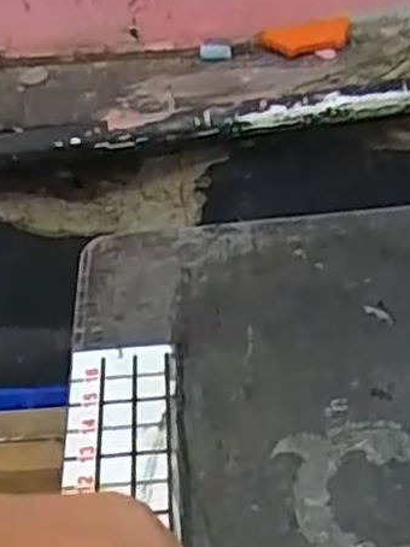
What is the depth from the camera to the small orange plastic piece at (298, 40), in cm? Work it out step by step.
Edges: (258, 44), (350, 28)
Real size parallel to the image plane: about 7.4 cm
Apparent size = sqrt((350 - 258)^2 + (44 - 28)^2) = 93 px
Focal length: about 830 px
Distance = focal length * real size / apparent size = 830 * 7.4 / 93 = 66.0 cm
